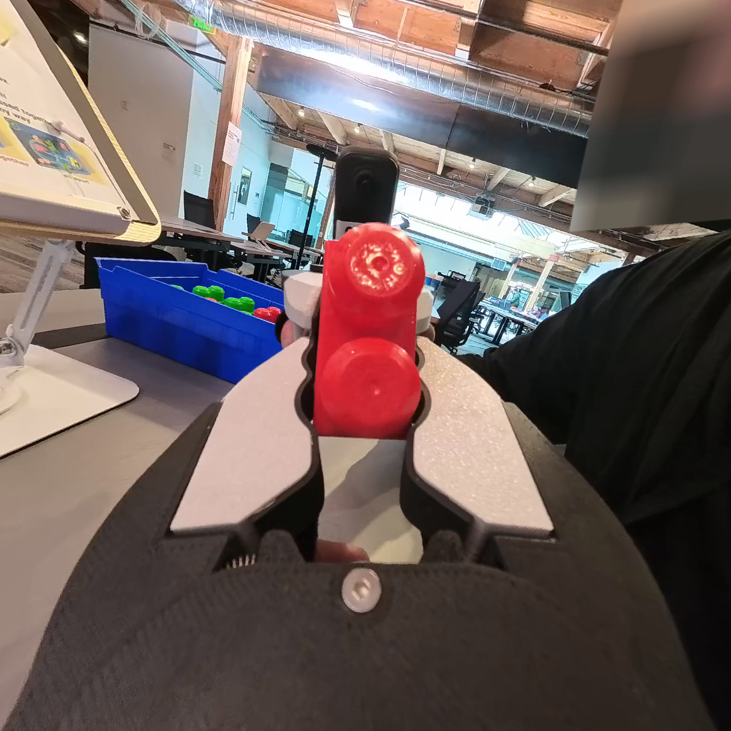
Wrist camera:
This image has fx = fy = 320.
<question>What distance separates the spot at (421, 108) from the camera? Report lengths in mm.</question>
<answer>Somewhere near 3711 millimetres.</answer>
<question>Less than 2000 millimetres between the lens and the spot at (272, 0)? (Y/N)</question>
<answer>N</answer>
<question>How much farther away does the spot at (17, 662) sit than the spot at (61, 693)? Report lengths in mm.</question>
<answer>Around 98 millimetres, I think.</answer>
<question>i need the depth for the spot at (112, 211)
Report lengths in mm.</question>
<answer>269 millimetres or so.</answer>
